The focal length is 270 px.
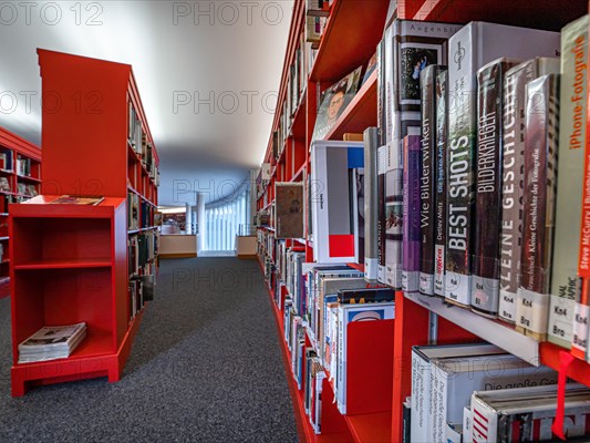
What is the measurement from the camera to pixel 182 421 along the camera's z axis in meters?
1.36

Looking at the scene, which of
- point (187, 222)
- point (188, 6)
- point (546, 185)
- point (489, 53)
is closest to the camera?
point (546, 185)

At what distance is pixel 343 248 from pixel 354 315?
7.3 inches

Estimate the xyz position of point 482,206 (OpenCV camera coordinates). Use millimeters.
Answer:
(223, -18, 333)

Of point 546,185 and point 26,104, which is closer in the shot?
point 546,185

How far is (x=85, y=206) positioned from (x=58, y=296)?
0.81m

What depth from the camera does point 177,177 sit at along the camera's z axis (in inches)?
336

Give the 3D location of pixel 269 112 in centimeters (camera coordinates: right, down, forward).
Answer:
(-38, -155, 379)

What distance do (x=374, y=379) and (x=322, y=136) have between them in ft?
2.78

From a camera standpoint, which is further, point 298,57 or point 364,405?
point 298,57

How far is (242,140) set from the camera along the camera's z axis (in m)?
4.86

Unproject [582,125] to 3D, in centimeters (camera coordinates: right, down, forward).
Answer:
(25, -8, 25)

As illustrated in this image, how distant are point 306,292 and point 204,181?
28.1ft

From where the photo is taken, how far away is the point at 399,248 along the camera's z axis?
447mm

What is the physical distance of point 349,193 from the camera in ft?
2.43

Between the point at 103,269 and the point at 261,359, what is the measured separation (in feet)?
4.39

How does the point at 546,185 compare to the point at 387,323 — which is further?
the point at 387,323

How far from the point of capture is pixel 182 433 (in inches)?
50.8

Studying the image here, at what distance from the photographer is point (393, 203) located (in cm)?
46

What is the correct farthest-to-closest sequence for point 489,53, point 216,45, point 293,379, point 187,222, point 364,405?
1. point 187,222
2. point 216,45
3. point 293,379
4. point 364,405
5. point 489,53

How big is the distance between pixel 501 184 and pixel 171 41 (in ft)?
9.26

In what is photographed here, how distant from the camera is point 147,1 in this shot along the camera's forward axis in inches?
72.2

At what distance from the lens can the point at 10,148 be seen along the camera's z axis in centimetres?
352
